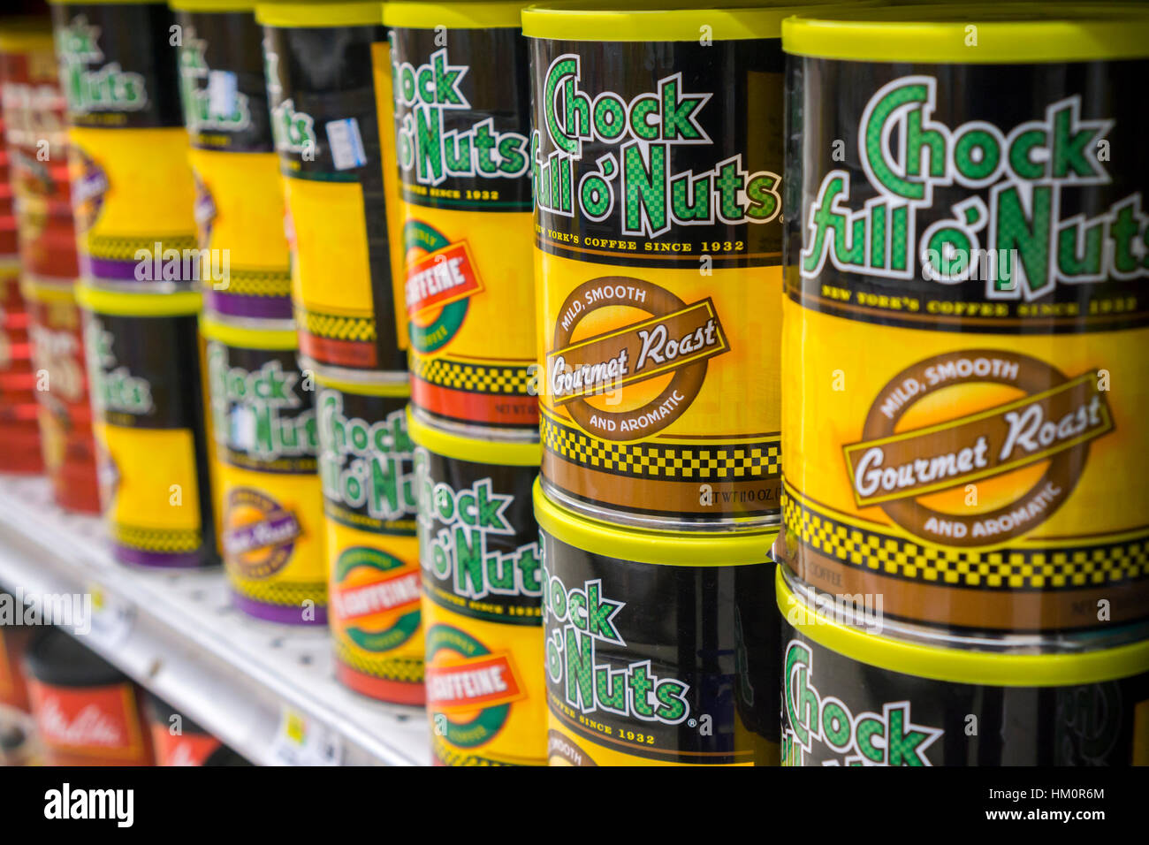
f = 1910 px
What's the distance from my viewpoint to the spot at pixel (x=1038, y=529)?
[A] 0.479 m [B] 4.083 m [C] 0.979 m [D] 1.999 m

[A] 0.479 m

Estimate how far from the lens the yellow plastic lid located at (x=650, y=539) is.
[A] 1.031 m [B] 1.934 m [C] 0.550 m [D] 3.627 m

[C] 0.550 m

What's the distance between the yellow plastic lid located at (x=650, y=539) and the price tag on shelf located at (x=305, y=741)?
[A] 0.219 m [B] 0.418 m

[A] 0.219 m

Range to the price tag on shelf located at (x=305, y=741)?
[A] 1.410 m [B] 0.711 m

[B] 0.711 m

From this vantage point, how far off is the spot at pixel (x=484, y=249)?
[A] 0.598 m [B] 0.356 m [C] 0.211 m [D] 1.007 m

[A] 0.598 m

Which is farther from the spot the photo was taken from, the spot at pixel (x=829, y=688) or the spot at pixel (x=302, y=674)?
[A] the spot at pixel (x=302, y=674) [B] the spot at pixel (x=829, y=688)

[A] the spot at pixel (x=302, y=674)

How far are the spot at pixel (x=484, y=249) and the spot at pixel (x=302, y=674) from each other?
[A] 0.469 m [B] 0.110 m [C] 0.227 m

[C] 0.227 m

Between the spot at pixel (x=829, y=688) and the spot at pixel (x=1038, y=529), how far is it?
[A] 0.134 m [B] 0.075 m

[B] 0.075 m

